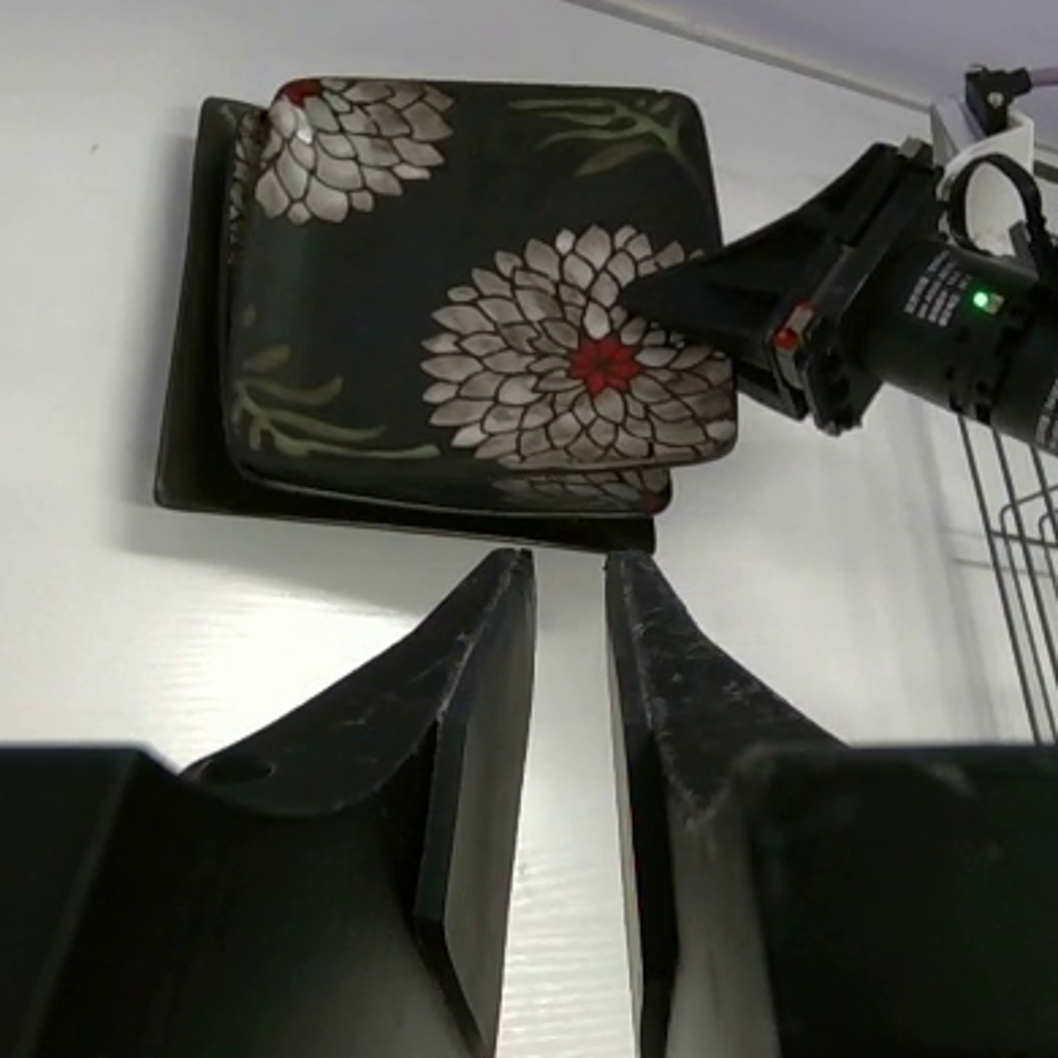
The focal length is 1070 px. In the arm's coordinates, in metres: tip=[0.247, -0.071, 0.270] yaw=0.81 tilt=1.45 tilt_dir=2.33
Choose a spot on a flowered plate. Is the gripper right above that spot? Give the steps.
Flowered plate: at (440, 240)
Spot straight below the gripper: (262, 869)
Error right in the picture ≈ 0.022 m
Error up in the picture ≈ 0.229 m
Picture right, in the arm's axes = (cos(yaw), sin(yaw)) = (cos(0.81), sin(0.81)) = (0.689, 0.724)
Picture up, in the arm's axes = (-sin(yaw), cos(yaw)) = (-0.724, 0.689)
Move = error right * picture right + error up * picture up = 0.022 * (0.689, 0.724) + 0.229 * (-0.724, 0.689) = (-0.151, 0.174) m
New position = tip + move = (0.247, -0.071) + (-0.151, 0.174) = (0.096, 0.103) m
Length of the move = sqrt((-0.151)^2 + 0.174^2) = 0.230 m
Lined up (within 0.02 m)? 0.230 >= 0.02, so no
